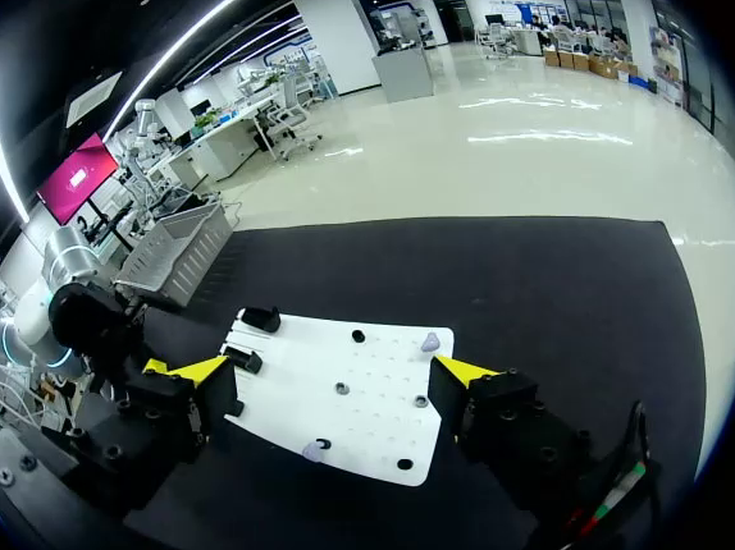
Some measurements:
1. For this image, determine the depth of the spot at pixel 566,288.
about 247 millimeters
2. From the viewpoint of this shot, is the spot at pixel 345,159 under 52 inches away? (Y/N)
N
